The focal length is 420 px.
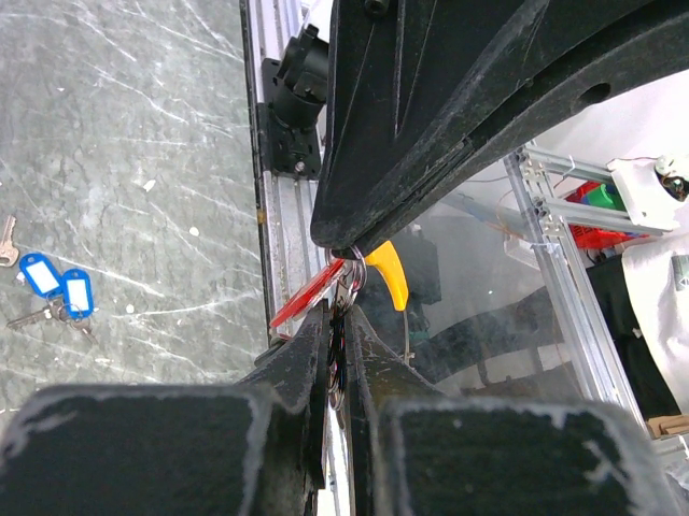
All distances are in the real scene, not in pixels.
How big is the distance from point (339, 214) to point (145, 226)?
38.6 cm

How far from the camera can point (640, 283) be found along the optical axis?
880 mm

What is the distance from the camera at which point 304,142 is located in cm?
56.6

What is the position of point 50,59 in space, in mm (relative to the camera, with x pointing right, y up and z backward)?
(-333, 228, -472)

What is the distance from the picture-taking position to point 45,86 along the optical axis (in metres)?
0.457

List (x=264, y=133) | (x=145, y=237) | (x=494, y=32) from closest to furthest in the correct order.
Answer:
(x=494, y=32), (x=145, y=237), (x=264, y=133)

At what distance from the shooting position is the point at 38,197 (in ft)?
1.338

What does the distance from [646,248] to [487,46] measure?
1028 millimetres

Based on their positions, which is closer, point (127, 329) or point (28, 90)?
point (127, 329)

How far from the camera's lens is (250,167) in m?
0.530

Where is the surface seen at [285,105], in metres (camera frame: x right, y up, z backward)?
(-0.074, 0.199, -0.539)

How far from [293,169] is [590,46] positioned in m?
0.471

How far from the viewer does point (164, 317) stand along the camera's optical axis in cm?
41.4

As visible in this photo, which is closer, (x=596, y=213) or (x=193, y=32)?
(x=193, y=32)

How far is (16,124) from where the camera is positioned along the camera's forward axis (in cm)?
42.7

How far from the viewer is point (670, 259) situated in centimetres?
87.4

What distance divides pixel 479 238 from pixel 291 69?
39.3cm
